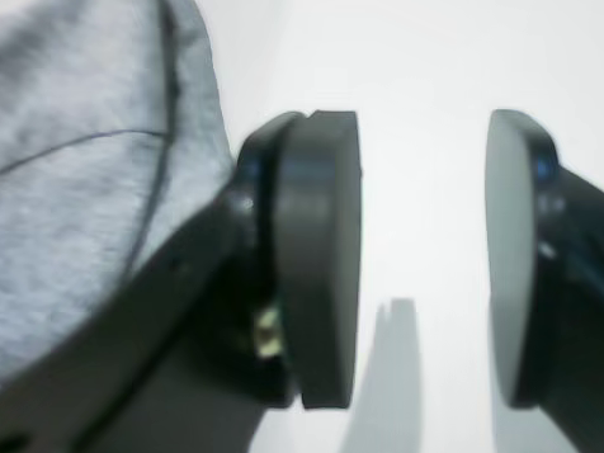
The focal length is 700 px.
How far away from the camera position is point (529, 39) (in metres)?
0.197

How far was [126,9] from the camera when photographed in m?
0.206

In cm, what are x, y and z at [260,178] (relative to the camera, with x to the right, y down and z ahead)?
(-0.5, -0.6, 9.4)

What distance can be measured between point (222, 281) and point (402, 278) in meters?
0.113

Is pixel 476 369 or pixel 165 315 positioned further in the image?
pixel 476 369

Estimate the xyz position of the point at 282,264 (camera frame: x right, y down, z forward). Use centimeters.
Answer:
(-0.2, 0.5, 9.1)

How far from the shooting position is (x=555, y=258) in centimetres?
8.1

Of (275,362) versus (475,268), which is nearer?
(275,362)

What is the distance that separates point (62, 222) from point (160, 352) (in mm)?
147

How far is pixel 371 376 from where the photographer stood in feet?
0.626

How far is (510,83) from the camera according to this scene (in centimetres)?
19.6

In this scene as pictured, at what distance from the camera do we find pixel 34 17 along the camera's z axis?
0.209 meters

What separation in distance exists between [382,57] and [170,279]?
138mm

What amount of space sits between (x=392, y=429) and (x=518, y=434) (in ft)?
0.110

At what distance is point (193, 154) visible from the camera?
20.8 centimetres

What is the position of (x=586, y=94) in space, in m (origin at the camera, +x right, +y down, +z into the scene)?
(0.083, -0.039, 0.191)

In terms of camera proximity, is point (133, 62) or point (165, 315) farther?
point (133, 62)

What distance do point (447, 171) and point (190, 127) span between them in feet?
0.242

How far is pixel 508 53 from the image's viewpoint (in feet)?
0.649

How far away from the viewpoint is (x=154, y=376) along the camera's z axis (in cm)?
7.1
